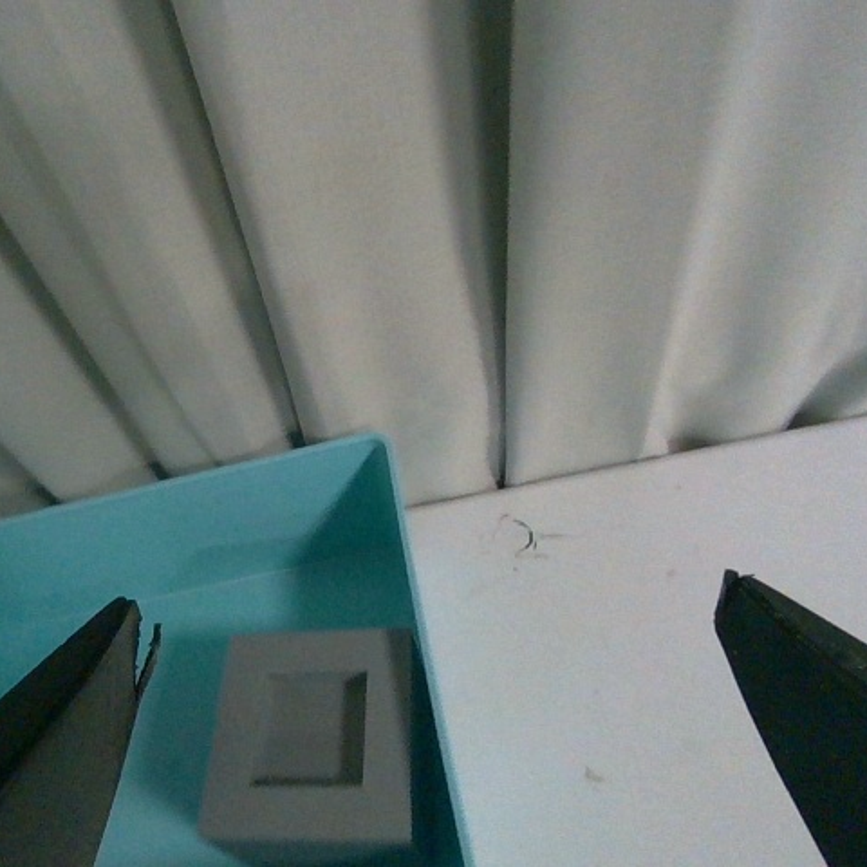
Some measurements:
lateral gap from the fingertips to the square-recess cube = 2.2 centimetres left
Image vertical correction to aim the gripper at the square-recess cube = down
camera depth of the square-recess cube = 30.8 centimetres
